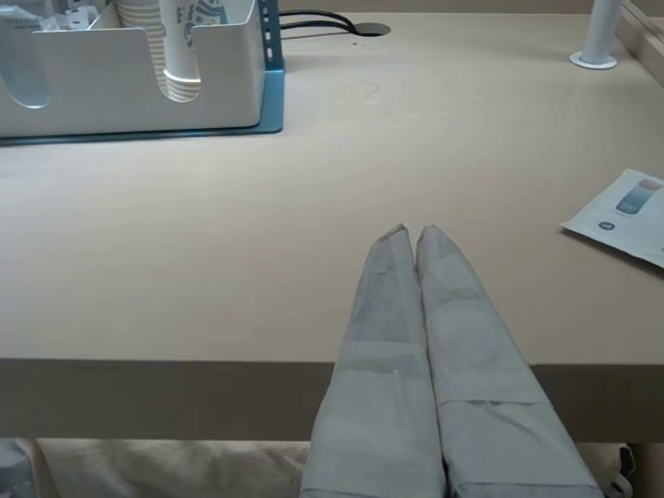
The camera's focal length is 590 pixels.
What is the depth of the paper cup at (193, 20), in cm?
50.7
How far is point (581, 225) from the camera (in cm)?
45.9
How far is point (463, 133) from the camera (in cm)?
58.0
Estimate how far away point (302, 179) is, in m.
0.519
